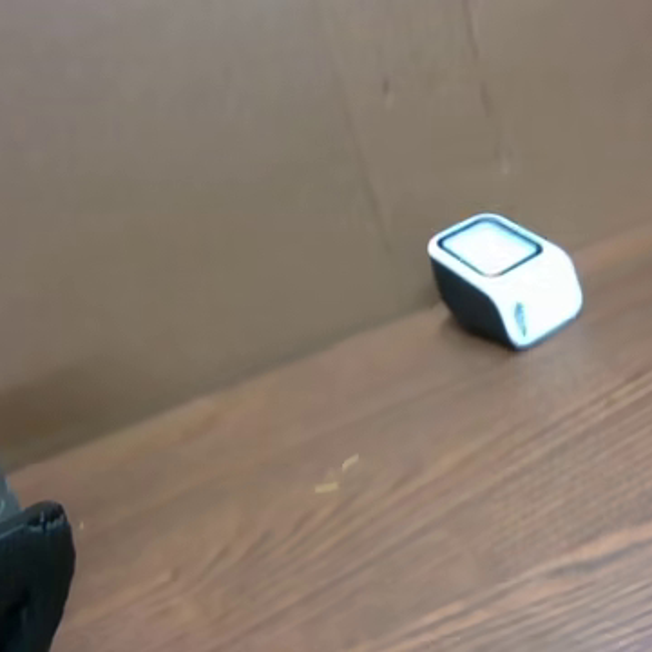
Is the small white barcode scanner @ [506, 281] small enough across to fit a 7 cm opening? -> No.
